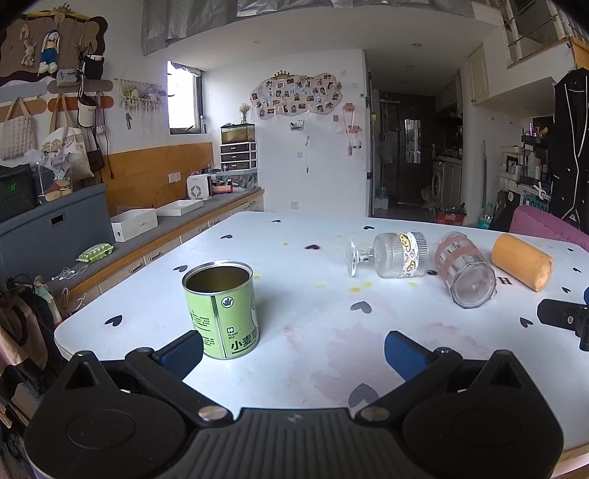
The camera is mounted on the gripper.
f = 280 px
1. Using a camera-centered coordinate system with x forward, y right, z down, where is the mug, in millimeters?
(308, 222, 8)
2. With axes x forward, y right, z down, give the vector in millimeters that goes from the camera to the wooden cup.
(352, 393, -11)
